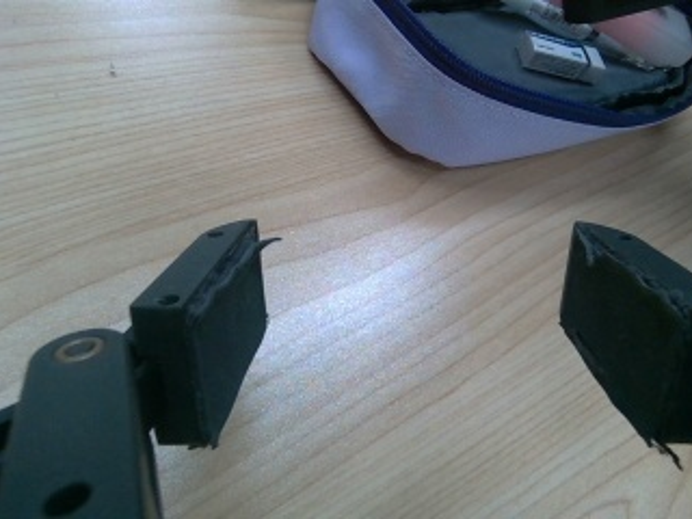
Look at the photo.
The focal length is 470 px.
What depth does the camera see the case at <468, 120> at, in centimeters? About 16.0 centimeters
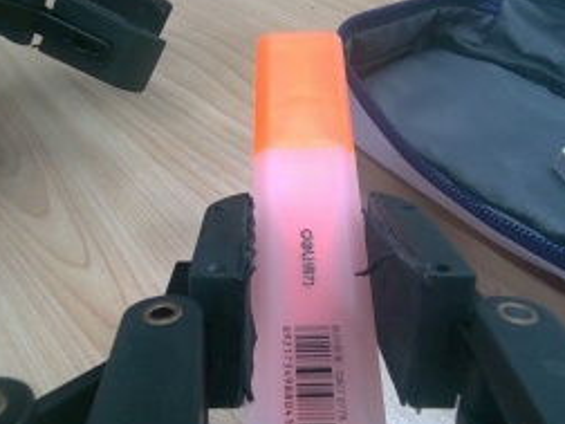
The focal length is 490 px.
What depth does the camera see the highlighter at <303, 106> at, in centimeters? About 9.9 centimeters
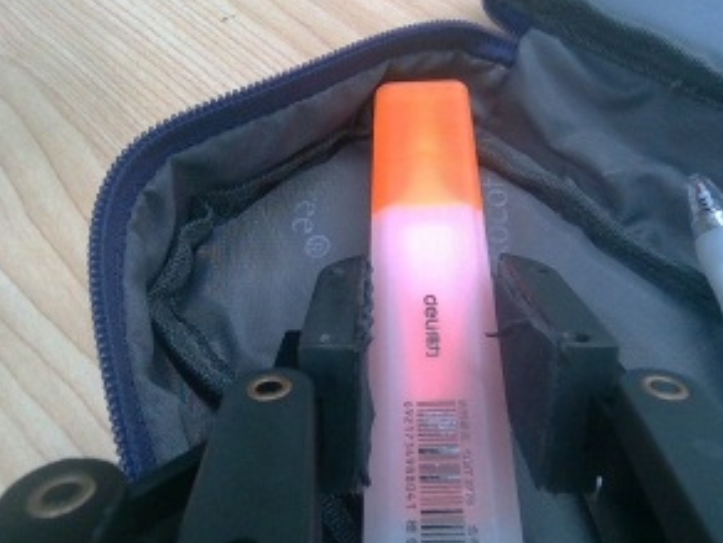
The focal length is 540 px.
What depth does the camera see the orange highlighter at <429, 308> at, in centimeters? About 8.7 centimeters
